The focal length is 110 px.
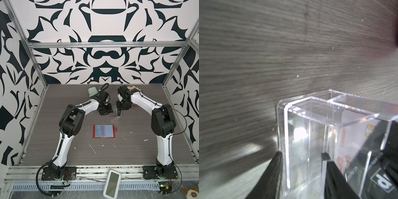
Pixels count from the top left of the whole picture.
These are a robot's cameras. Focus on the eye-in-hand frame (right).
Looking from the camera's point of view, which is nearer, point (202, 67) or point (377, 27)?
point (202, 67)

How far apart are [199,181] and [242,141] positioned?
3.3 centimetres

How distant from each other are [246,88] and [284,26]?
4.8 centimetres

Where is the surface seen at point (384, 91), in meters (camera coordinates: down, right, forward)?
(-0.014, 0.158, 0.202)

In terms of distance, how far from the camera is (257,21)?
6.8 cm

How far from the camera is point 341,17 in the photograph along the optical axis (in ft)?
0.332

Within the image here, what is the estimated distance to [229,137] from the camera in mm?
78

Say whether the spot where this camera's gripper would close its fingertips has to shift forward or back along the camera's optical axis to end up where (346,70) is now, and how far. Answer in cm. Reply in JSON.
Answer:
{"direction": "forward", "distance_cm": 3.0}

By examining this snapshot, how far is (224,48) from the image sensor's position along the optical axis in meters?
0.063

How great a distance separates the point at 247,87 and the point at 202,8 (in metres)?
0.043

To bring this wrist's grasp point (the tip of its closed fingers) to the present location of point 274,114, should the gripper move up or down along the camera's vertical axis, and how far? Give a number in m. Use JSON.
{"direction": "up", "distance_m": 0.036}

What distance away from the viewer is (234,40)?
0.211 ft

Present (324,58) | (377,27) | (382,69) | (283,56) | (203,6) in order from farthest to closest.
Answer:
(382,69) > (377,27) > (324,58) > (283,56) > (203,6)

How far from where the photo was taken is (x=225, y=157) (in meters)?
0.081

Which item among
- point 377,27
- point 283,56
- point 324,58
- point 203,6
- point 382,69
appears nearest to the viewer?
point 203,6

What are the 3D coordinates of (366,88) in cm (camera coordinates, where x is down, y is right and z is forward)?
(-1.6, 10.0, 16.2)

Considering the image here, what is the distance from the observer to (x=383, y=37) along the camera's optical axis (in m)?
0.152

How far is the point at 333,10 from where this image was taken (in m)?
0.095

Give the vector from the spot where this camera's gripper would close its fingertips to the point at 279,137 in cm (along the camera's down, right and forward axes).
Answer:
(-1.6, -1.7, 0.5)

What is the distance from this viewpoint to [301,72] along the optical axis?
0.310 feet

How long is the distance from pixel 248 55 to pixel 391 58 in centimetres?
22.1

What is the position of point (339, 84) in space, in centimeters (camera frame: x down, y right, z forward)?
(-1.6, 4.6, 12.5)

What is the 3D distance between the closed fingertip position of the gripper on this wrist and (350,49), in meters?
0.118

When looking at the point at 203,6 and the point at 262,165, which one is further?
the point at 262,165

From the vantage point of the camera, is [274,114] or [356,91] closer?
[274,114]

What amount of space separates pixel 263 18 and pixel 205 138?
0.079 m

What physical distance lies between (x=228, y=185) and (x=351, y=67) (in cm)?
15.7
